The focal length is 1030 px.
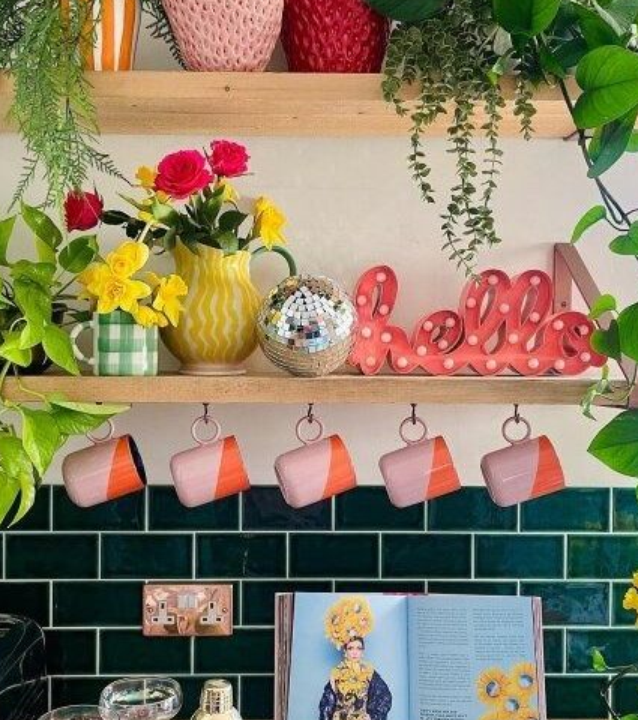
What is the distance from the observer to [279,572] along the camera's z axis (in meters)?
1.75

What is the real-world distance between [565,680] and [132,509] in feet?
2.63

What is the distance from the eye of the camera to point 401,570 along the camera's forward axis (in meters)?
1.76

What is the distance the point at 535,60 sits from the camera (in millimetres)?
1406

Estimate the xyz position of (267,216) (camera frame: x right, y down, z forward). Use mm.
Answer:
(-77, -214, 1535)

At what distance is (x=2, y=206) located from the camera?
1.72 m

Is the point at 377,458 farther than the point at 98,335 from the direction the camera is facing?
Yes

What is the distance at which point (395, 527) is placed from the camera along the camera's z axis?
1.77 meters

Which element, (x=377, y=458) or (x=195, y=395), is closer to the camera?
(x=195, y=395)

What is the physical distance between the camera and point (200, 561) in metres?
1.75

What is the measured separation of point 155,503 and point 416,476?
464mm

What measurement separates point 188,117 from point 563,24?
569mm

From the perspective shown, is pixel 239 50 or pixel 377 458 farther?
pixel 377 458

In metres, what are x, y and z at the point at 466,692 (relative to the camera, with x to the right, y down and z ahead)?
(0.23, 0.53, 1.62)

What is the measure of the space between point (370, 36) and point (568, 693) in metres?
1.14

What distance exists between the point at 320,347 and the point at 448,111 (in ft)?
1.38

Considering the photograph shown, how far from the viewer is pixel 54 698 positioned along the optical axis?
173 centimetres

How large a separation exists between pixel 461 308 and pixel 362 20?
46 centimetres

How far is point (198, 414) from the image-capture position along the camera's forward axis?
1751 mm

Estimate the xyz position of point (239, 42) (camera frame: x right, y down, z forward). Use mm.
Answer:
(-109, -435, 1408)

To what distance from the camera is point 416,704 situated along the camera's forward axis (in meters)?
1.62
